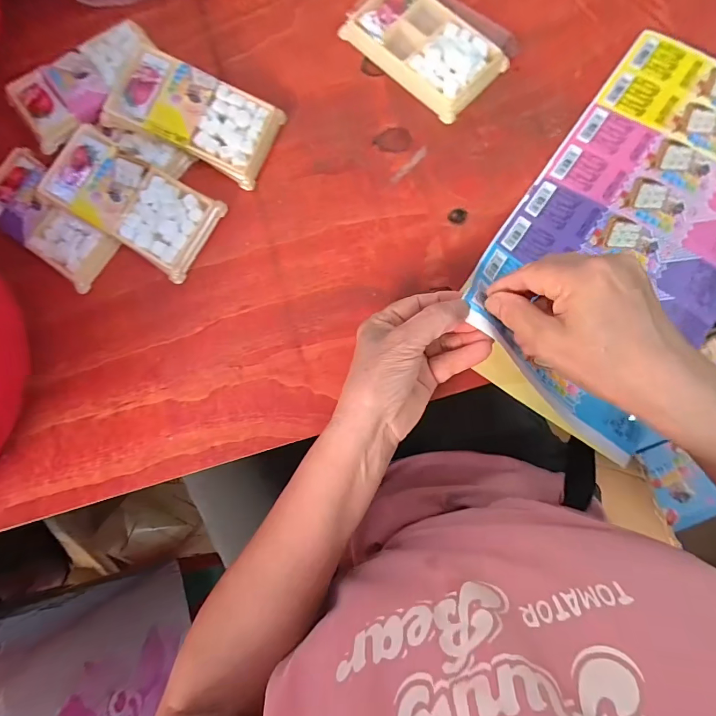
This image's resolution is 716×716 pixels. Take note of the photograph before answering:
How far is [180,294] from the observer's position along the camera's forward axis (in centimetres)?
34.0

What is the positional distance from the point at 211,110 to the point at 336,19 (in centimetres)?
15.1

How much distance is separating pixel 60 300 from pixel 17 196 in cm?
10.0

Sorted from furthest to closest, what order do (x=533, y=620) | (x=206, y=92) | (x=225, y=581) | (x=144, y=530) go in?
(x=144, y=530), (x=206, y=92), (x=225, y=581), (x=533, y=620)

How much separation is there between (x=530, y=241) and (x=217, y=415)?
296 millimetres

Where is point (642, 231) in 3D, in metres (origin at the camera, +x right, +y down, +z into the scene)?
(0.228, -0.102, 0.310)

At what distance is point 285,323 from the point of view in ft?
1.082

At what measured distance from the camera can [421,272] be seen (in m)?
0.330

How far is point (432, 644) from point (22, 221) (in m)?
0.437

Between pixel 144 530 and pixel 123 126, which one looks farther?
pixel 144 530

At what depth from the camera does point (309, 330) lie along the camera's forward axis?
32.7 centimetres

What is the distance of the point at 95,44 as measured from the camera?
34.6 centimetres

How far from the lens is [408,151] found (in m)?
0.344

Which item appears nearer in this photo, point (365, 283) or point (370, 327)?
point (370, 327)

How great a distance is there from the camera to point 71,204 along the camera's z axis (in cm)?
32.4

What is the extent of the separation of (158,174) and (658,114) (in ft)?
1.383

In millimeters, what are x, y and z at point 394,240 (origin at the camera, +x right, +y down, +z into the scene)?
(31, -101, 333)

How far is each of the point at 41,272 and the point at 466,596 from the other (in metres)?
0.405

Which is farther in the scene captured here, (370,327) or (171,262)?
(171,262)

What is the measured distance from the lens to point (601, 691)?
0.154m

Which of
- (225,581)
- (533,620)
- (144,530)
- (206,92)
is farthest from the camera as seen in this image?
(144,530)

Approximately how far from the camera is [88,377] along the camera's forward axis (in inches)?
12.64

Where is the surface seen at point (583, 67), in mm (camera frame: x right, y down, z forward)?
(199, -257, 342)
